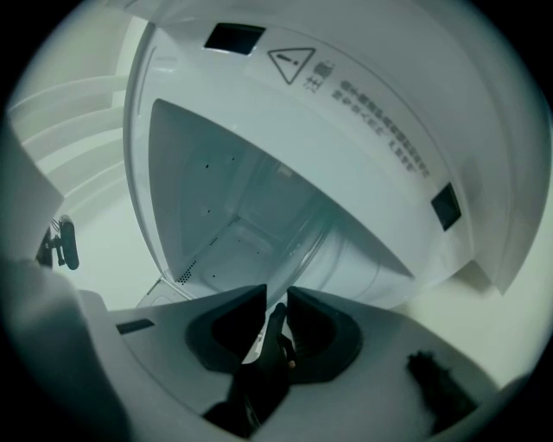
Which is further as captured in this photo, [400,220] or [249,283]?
[249,283]

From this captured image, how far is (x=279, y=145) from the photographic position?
0.119 feet

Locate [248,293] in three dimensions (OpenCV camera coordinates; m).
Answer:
(-0.020, 0.047, 0.080)

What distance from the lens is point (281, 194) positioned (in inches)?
12.82

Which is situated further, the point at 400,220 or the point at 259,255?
the point at 259,255

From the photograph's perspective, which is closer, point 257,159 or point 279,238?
point 257,159

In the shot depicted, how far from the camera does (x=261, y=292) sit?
0.089 metres

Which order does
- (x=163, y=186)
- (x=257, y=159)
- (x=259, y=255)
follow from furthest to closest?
(x=259, y=255), (x=257, y=159), (x=163, y=186)

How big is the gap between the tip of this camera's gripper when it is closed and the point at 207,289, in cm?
20.0

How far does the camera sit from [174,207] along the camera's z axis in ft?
0.333

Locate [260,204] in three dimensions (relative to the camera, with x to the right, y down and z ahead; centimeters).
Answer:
(-5.1, -5.2, 36.0)

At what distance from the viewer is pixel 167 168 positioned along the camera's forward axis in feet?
0.224

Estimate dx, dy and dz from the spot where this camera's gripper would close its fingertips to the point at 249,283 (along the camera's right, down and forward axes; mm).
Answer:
(-66, 98, 195)

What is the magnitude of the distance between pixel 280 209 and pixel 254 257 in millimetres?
154

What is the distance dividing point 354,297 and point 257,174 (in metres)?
0.302

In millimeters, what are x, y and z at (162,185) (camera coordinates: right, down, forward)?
(-81, -26, 72)

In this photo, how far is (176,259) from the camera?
0.160 meters

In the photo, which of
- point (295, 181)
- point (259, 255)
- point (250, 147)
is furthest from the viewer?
point (259, 255)

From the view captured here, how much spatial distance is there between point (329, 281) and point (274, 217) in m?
0.257

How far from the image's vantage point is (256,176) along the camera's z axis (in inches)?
12.13

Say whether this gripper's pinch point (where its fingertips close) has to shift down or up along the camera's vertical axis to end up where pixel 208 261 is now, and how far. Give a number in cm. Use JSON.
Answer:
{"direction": "down", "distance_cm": 3.5}

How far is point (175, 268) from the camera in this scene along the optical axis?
0.175 m

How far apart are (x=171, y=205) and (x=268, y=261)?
12.25 inches

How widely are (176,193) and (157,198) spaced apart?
0.076ft

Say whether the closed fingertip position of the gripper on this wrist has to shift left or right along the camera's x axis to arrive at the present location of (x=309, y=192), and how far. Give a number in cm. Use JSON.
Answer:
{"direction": "right", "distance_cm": 8.0}

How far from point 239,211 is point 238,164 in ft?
0.603

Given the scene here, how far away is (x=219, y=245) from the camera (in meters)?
0.308
